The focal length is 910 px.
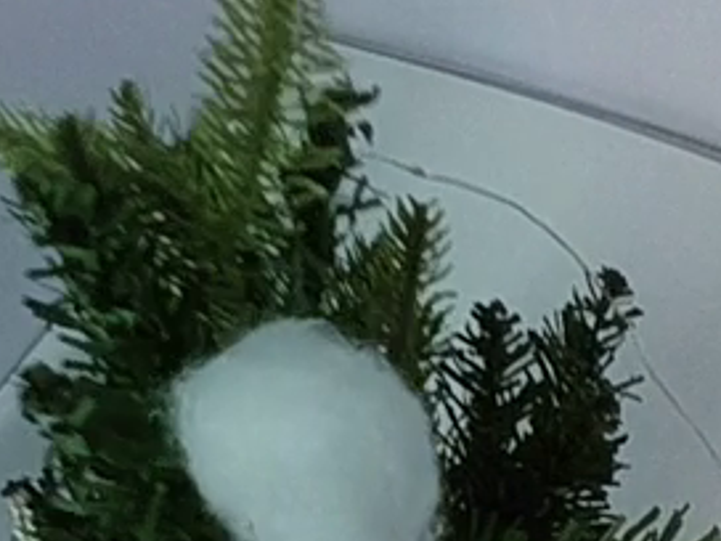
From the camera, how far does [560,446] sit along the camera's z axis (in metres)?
0.20

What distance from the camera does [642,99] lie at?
63.4 cm

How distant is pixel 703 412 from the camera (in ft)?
1.61

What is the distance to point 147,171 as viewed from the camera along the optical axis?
0.475 ft

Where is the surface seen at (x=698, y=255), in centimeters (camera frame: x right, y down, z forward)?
(21.3, -1.3, 55.1)

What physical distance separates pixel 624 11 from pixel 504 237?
6.82 inches

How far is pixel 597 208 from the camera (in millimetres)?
602

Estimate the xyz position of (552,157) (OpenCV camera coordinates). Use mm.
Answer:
(137, -82, 643)

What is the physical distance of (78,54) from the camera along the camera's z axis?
0.67m

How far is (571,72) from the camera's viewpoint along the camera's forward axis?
2.190 feet

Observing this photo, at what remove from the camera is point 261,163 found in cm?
13.3

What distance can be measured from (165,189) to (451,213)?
513 mm

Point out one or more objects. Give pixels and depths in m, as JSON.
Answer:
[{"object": "white cotton boll ornament", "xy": [295, 489], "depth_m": 0.109}]
